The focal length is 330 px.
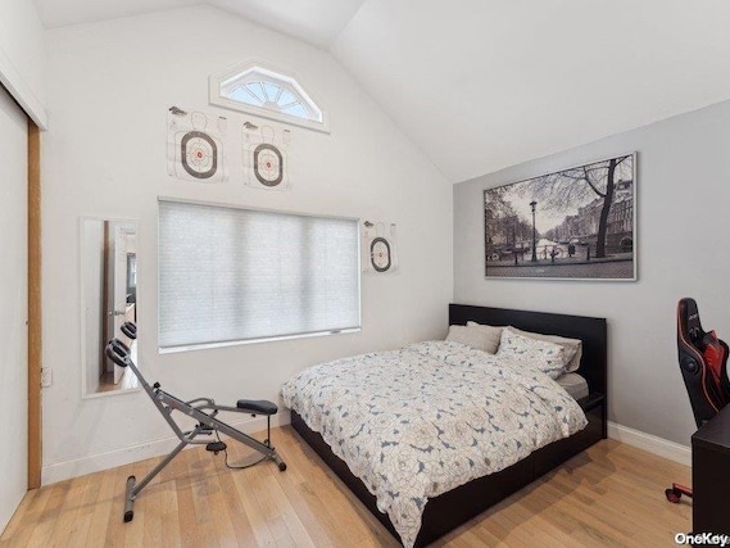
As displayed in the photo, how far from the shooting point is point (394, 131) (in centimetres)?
372

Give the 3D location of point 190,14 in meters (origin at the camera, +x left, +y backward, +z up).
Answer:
(1.40, -2.66, 2.08)

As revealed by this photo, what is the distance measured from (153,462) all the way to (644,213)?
4044mm

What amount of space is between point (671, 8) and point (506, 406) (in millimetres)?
2478

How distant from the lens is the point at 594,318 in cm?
277

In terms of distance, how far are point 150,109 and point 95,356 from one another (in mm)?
1817

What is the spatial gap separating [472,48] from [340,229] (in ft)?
6.08

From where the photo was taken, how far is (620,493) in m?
2.05

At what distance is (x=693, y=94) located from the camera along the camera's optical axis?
2.24m

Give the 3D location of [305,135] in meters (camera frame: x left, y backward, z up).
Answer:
(0.55, -3.12, 1.29)

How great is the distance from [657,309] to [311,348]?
9.08 ft

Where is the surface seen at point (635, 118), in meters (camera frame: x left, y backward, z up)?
(-2.01, -2.52, 1.16)

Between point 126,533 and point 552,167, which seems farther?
point 552,167

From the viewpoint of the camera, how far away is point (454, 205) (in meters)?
4.11

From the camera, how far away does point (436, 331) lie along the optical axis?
3.99 meters

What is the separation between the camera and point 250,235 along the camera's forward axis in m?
2.88

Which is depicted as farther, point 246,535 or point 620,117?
point 620,117

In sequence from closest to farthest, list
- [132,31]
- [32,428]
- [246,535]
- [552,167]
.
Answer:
[246,535] → [32,428] → [132,31] → [552,167]

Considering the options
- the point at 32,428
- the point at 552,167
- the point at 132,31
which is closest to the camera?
the point at 32,428

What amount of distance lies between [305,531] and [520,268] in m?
2.81

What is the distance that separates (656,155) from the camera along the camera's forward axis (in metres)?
2.48

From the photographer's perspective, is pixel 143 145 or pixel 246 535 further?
pixel 143 145

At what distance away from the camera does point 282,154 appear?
2976mm
